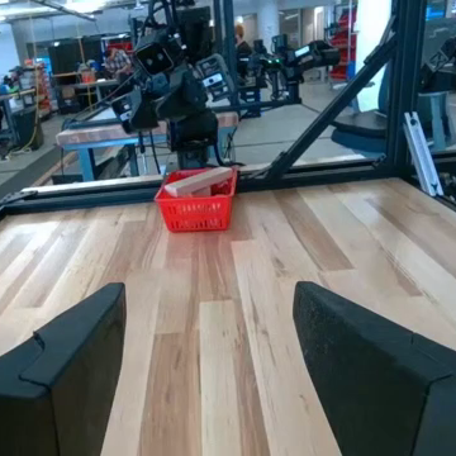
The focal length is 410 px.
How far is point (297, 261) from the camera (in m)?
0.497
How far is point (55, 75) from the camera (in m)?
4.099
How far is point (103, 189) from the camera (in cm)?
82.2
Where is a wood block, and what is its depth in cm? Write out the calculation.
Location: (180, 189)
Endpoints: (169, 193), (232, 171)
Apparent size = sqrt((232 - 169)^2 + (193 - 171)^2) = 67 px
Actual size ≈ 11.0 cm
Depth = focal length * actual size / apparent size = 410 * 11.0 / 67 = 67.3 cm
